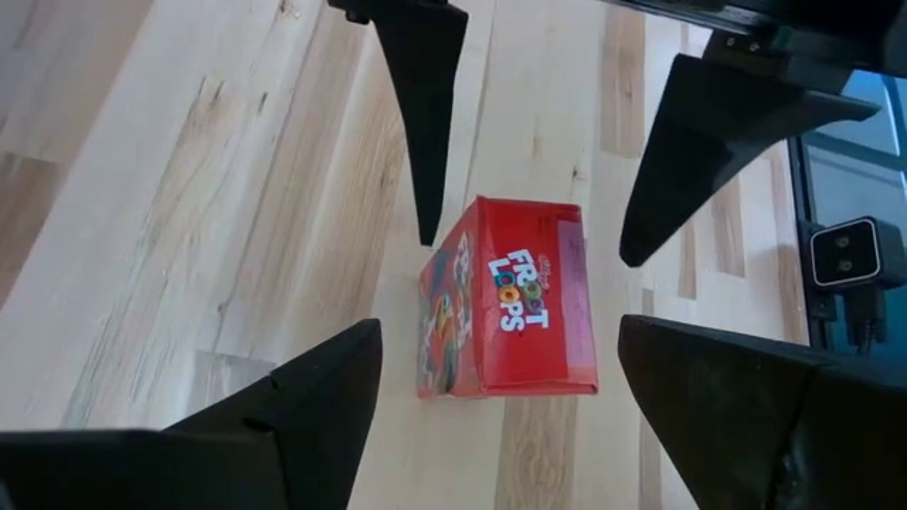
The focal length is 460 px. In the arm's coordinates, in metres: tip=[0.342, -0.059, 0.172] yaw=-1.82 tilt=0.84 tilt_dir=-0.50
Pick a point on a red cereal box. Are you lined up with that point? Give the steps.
Red cereal box: at (505, 318)
Where the gripper would land if it went straight down: (398, 422)
Gap right in the image ~ 0.017 m
Gap up in the image ~ 0.021 m
Image right, in the arm's axes = (cos(yaw), sin(yaw)) = (cos(-1.82), sin(-1.82)) = (-0.247, -0.969)
Image up, in the arm's axes = (-sin(yaw), cos(yaw)) = (0.969, -0.247)
Move = gap right * image right + gap up * image up = 0.017 * (-0.247, -0.969) + 0.021 * (0.969, -0.247) = (0.016, -0.022) m
Goal = tip + move = (0.342, -0.059) + (0.016, -0.022) = (0.358, -0.081) m
Distance to move = sqrt(0.016**2 + (-0.022)**2) = 0.027 m
Lined up (within 0.02 m)? 0.027 >= 0.02, so no
